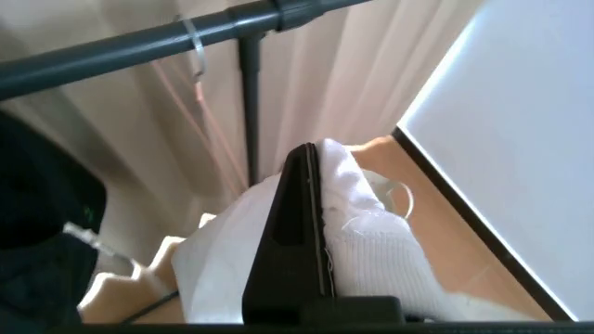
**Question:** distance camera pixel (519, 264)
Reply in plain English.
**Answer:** I'd say 1.40 m.

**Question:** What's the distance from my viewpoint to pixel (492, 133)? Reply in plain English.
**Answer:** Pixel (492, 133) sits about 1.25 m away.

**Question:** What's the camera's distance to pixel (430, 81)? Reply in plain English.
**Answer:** Its depth is about 1.41 m.

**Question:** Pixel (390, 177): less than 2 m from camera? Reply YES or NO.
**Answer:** YES.

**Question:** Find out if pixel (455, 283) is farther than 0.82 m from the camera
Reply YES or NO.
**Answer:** YES.

